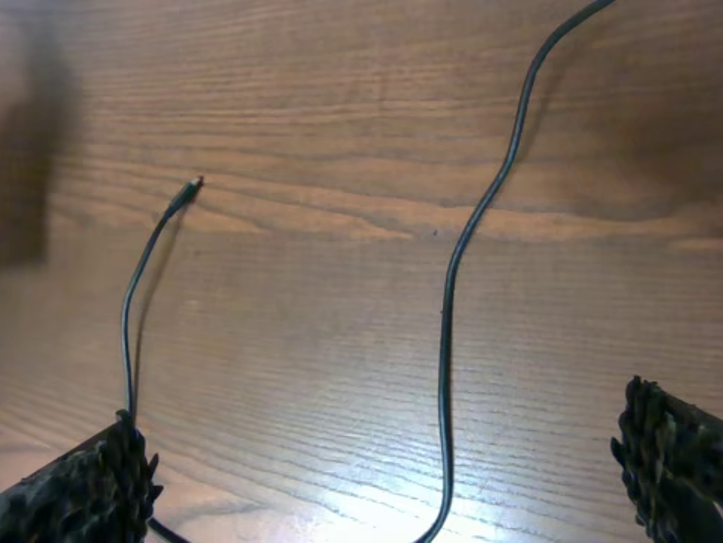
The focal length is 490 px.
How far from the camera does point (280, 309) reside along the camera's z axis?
1.074 feet

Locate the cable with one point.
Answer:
(448, 302)

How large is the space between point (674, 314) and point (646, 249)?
3.5 cm

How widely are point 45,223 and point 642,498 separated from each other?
470 mm

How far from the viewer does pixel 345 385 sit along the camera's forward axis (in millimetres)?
305

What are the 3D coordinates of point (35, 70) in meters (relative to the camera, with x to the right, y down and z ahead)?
(-0.299, -0.184, 0.447)

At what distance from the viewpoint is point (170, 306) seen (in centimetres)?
36.1

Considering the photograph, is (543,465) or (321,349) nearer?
(543,465)

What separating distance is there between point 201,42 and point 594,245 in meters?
0.320

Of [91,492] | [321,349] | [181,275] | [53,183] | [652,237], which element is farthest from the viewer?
[53,183]

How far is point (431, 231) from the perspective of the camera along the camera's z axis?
0.970 ft

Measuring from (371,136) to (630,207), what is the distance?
0.520 ft

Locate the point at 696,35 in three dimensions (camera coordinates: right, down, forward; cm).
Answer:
(17.8, -12.5, 25.5)

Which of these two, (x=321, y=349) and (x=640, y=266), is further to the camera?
(x=321, y=349)

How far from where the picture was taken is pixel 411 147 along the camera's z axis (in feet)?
1.003

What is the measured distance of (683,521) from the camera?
7.9 centimetres

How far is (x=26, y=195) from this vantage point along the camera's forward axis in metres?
0.433

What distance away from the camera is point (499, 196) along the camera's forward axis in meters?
0.283
